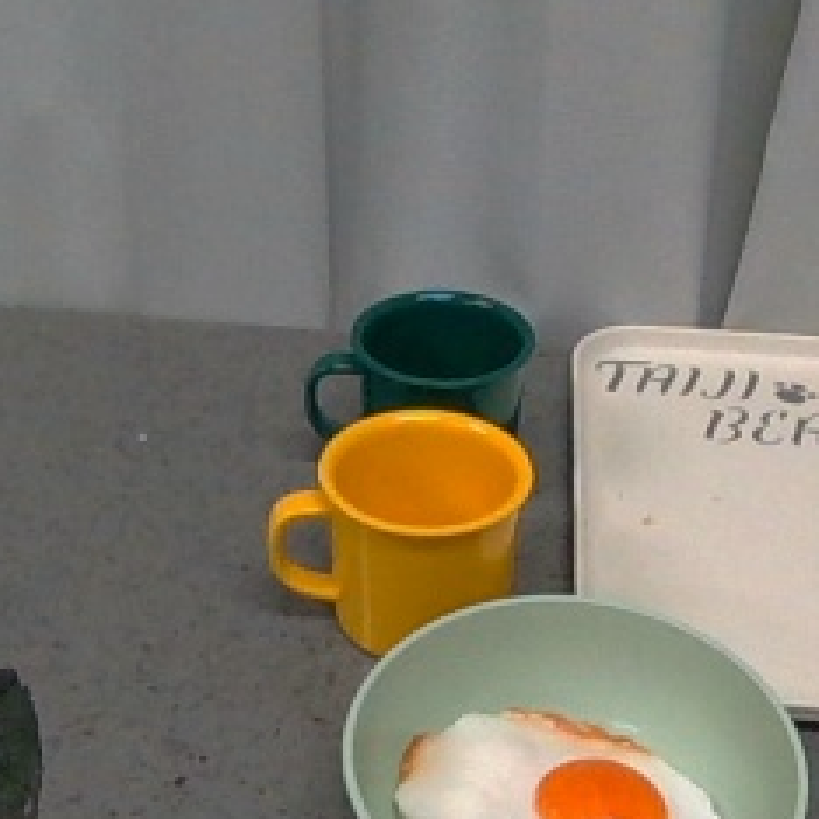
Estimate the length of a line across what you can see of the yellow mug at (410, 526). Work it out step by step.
True span ≈ 9.2 cm
Opposite edges: (337, 614), (495, 426)
Span in the image = sqrt((495 - 337)^2 + (614 - 426)^2) = 246 px
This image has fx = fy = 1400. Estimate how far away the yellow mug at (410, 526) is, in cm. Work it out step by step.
Depth = focal length * true span / span in the image = 1400 * 9.2 / 246 = 52.4 cm
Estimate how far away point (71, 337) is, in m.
0.729
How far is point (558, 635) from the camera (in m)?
0.466
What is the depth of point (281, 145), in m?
0.683
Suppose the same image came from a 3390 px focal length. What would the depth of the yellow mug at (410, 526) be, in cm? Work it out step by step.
Depth = focal length * true span / span in the image = 3390 * 9.2 / 246 = 126.8 cm
